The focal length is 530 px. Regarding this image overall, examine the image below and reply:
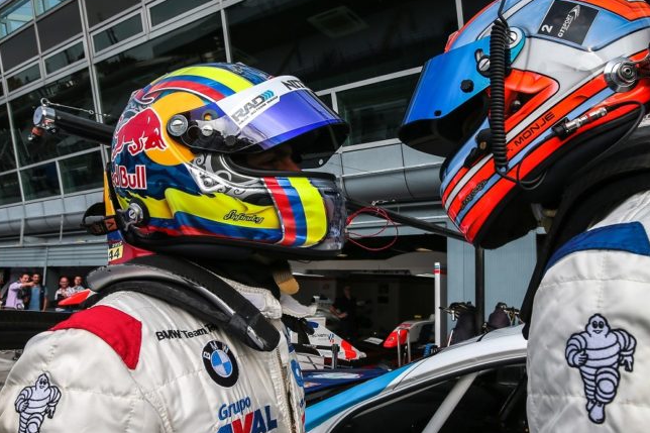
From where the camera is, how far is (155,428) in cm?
93

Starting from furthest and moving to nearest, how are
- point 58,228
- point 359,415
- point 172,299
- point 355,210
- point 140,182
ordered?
point 58,228, point 355,210, point 359,415, point 140,182, point 172,299

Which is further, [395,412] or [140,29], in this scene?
[140,29]

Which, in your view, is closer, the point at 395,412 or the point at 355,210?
the point at 395,412

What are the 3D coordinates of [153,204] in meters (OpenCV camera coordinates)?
(-0.46, -0.03, 1.41)

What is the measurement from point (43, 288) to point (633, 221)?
53.4 ft

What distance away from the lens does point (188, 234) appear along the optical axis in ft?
4.43

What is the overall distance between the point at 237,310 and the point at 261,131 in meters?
0.56

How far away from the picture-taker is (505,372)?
2330 millimetres

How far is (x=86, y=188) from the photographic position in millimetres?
13685

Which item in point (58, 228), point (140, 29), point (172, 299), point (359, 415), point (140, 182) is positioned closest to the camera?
point (172, 299)

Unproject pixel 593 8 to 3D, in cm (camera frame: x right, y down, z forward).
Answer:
(64, -49, 128)

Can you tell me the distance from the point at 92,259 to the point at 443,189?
13924 millimetres

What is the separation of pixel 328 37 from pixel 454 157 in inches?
350

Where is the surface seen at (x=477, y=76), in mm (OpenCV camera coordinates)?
(383, -348, 1341)

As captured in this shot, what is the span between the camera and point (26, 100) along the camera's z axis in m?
15.3

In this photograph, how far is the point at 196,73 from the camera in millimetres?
1638

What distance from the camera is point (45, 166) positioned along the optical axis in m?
14.6

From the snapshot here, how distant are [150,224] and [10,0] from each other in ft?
57.6

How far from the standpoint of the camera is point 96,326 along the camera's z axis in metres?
0.97

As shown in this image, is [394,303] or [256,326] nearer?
[256,326]

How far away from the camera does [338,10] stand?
31.1 feet

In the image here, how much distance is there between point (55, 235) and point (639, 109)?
16.5 m
